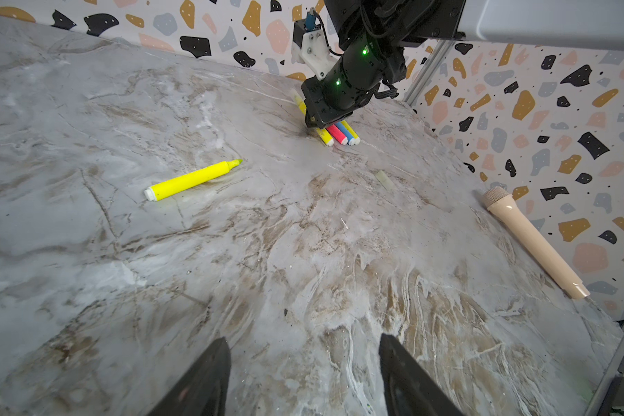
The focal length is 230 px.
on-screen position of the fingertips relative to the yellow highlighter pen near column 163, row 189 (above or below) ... Below.
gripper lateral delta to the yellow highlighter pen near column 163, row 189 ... Left: 5.9 in.
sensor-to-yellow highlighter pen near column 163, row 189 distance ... 9.8 in.
